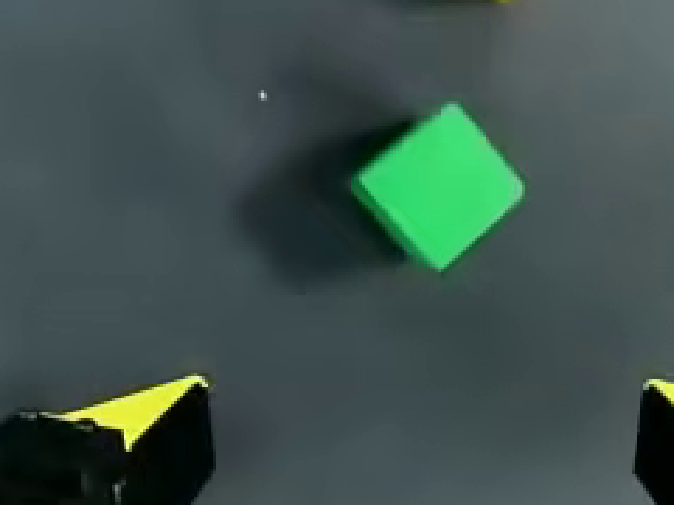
In reality, the green cube at <442, 186> is 32 mm wide.
The green cube at <442, 186> lies at roughly 139 mm from the camera.
